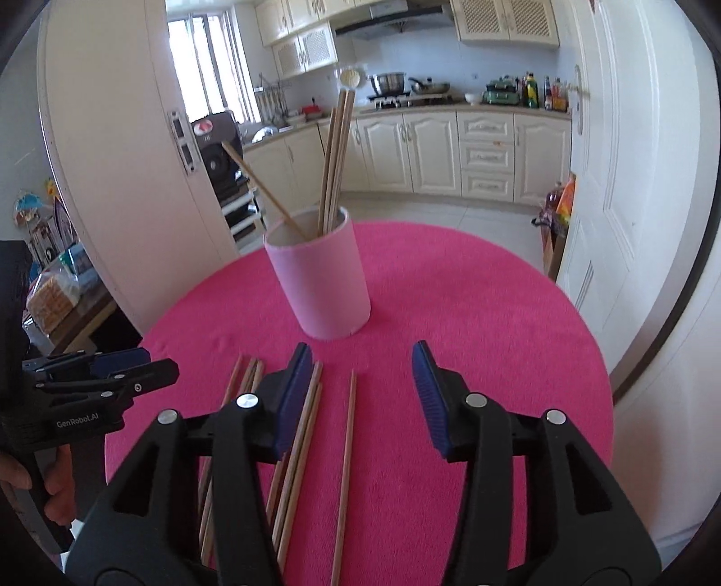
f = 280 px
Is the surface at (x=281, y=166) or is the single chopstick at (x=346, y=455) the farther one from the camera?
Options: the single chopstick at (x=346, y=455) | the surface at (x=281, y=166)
the surface at (x=281, y=166)
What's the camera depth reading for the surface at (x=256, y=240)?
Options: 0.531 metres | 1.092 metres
1.092 metres
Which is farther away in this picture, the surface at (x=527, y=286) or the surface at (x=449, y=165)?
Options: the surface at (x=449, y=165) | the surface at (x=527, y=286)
the surface at (x=449, y=165)
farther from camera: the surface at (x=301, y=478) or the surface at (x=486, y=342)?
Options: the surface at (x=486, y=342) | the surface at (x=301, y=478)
the surface at (x=486, y=342)
